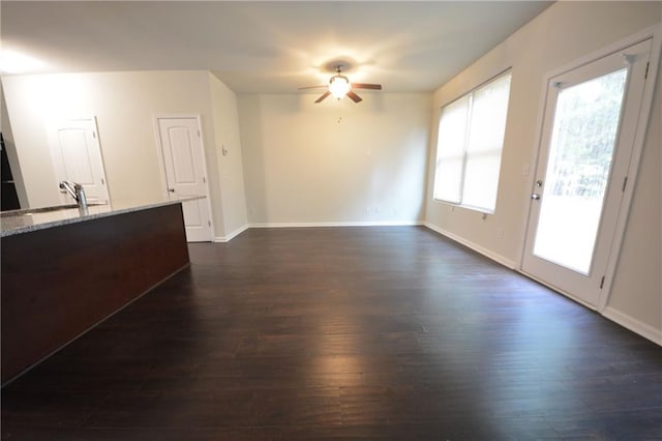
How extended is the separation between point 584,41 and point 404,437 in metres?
3.36

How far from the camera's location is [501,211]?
3102 mm

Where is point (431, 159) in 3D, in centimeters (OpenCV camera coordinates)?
(220, -132, 504)

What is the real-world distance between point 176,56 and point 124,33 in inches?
23.9

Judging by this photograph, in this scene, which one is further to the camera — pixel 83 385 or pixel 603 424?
pixel 83 385

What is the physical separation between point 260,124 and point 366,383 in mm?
5041

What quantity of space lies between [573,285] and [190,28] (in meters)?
4.82

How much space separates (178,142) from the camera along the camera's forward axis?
3.96 metres

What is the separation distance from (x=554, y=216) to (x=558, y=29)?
1.85 m

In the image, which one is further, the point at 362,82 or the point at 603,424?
the point at 362,82

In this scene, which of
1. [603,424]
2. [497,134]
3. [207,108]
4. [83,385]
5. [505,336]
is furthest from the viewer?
[207,108]

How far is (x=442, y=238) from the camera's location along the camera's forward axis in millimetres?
4328

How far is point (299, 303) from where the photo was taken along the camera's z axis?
2.19 meters

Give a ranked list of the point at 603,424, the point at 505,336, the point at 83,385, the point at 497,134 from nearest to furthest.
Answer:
the point at 603,424
the point at 83,385
the point at 505,336
the point at 497,134

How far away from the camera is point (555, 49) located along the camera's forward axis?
232 centimetres

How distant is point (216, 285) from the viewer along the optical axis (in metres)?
2.61

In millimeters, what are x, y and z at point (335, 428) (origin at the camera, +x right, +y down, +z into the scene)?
(22, 995, 1108)

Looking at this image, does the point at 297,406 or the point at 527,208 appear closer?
the point at 297,406

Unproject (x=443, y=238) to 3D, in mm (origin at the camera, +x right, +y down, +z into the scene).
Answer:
(2102, 339, 4328)

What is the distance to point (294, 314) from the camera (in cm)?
203

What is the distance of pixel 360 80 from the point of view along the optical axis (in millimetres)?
4176

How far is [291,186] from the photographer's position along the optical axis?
5309 millimetres

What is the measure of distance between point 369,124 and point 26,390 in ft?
18.0
